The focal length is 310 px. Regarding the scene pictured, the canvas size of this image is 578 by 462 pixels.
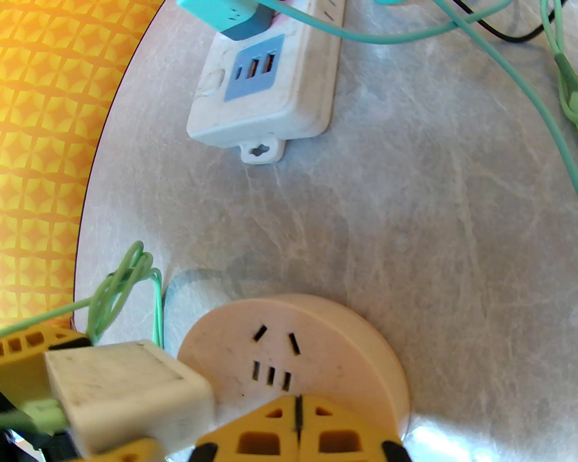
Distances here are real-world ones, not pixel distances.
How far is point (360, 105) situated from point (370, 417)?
124 millimetres

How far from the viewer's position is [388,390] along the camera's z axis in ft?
0.26

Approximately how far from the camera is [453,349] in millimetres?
92

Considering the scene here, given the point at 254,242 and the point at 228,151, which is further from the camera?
the point at 228,151

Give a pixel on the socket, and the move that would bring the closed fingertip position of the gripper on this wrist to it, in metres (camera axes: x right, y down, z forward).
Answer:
(324,334), offset (0.009, -0.022, 0.000)

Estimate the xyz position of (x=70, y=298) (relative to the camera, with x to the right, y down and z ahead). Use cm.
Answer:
(-46.0, 11.1, 49.9)

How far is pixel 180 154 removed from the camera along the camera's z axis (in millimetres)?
214

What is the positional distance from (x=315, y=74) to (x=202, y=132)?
0.07 m

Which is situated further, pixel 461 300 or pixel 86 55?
pixel 86 55

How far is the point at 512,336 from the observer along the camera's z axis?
0.08 m

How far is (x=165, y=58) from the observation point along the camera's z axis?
0.902 feet

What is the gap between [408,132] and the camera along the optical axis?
0.356 ft

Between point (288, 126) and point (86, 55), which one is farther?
point (86, 55)

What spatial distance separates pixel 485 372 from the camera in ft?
0.27

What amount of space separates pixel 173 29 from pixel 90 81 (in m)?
0.24

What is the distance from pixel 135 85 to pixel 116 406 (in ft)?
1.34

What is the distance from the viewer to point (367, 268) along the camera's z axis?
117 mm

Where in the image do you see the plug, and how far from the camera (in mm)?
[126,384], 82 mm

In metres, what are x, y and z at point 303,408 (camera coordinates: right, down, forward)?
(0.004, 0.046, 0.077)
